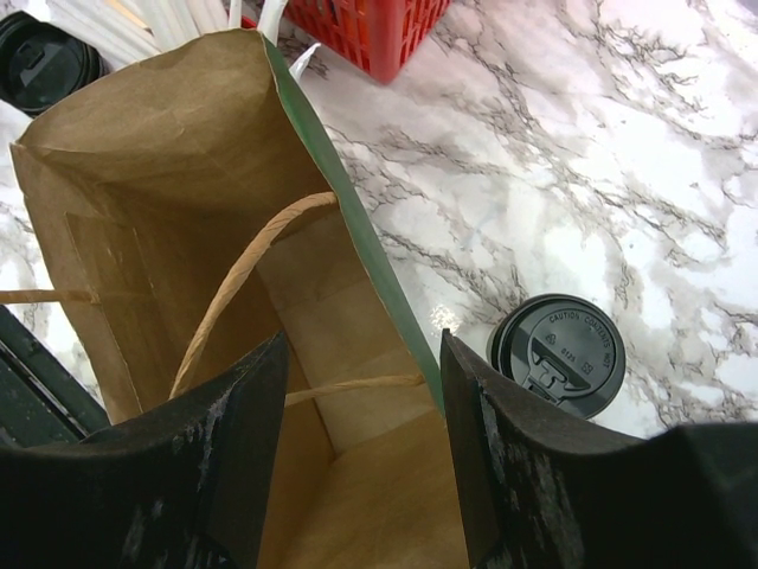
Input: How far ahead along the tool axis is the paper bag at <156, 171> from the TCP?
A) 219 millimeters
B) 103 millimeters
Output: B)
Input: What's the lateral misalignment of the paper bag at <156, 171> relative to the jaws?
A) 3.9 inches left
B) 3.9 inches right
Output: A)
